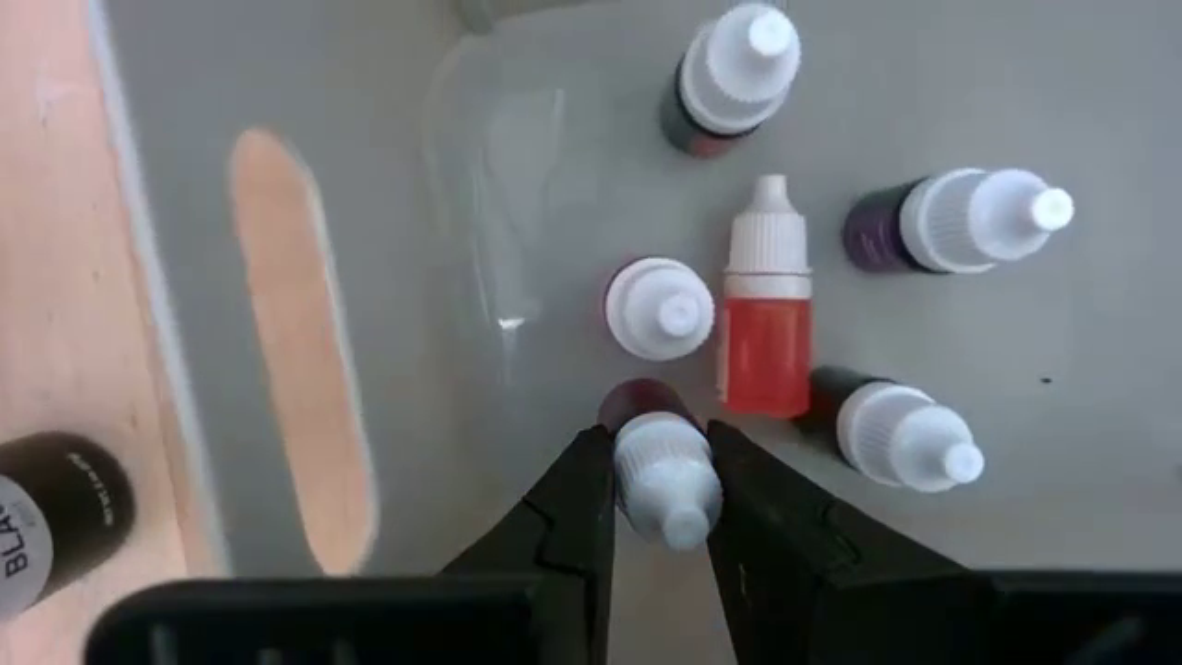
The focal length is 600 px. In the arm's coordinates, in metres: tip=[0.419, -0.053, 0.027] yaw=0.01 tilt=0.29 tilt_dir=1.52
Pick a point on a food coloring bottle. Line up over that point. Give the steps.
Food coloring bottle: pixel (660, 460)
Where the gripper would land: (651, 443)
Gap right in the picture ~ -0.001 m
Gap up in the picture ~ 0.002 m
Picture right, in the arm's axes = (cos(yaw), sin(yaw)) = (cos(0.01), sin(0.01)) = (1.000, 0.010)
Picture up, in the arm's axes = (-sin(yaw), cos(yaw)) = (-0.010, 1.000)
Move = gap right * picture right + gap up * picture up = -0.001 * (1.000, 0.010) + 0.002 * (-0.010, 1.000) = (-0.001, 0.002) m
New position = tip + move = (0.419, -0.053) + (-0.001, 0.002) = (0.418, -0.051) m
Distance to move = sqrt((-0.001)**2 + 0.002**2) = 0.002 m
Lined up before the move (within 0.02 m)? 0.002 < 0.02, so yes
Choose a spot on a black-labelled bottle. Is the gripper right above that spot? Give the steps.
Black-labelled bottle: pixel (45, 521)
Where the gripper would land: (651, 443)
Gap right in the picture ~ -0.118 m
Gap up in the picture ~ -0.017 m
Picture right, in the arm's axes = (cos(yaw), sin(yaw)) = (cos(0.01), sin(0.01)) = (1.000, 0.010)
Picture up, in the arm's axes = (-sin(yaw), cos(yaw)) = (-0.010, 1.000)
Move = gap right * picture right + gap up * picture up = -0.118 * (1.000, 0.010) + (-0.017) * (-0.010, 1.000) = (-0.118, -0.018) m
New position = tip + move = (0.419, -0.053) + (-0.118, -0.018) = (0.301, -0.071) m
Distance to move = sqrt((-0.118)**2 + (-0.018)**2) = 0.119 m
Lined up (within 0.02 m)? 0.119 >= 0.02, so no
